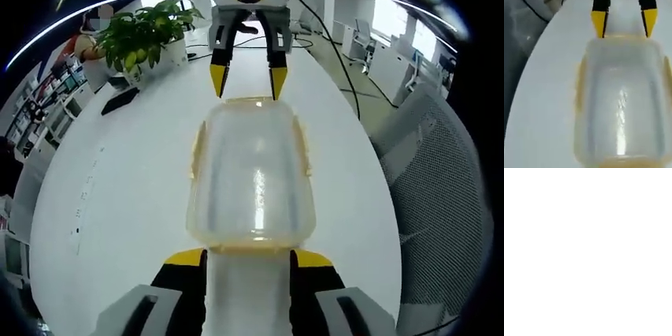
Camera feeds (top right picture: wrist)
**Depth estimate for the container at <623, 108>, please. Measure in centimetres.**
21.2 cm

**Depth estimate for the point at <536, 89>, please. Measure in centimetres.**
27.1 cm

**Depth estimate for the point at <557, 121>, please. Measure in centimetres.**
22.4 cm

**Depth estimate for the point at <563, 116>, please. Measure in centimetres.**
22.6 cm

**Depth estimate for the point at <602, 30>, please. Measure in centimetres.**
20.7 cm

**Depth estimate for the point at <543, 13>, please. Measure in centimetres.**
41.1 cm

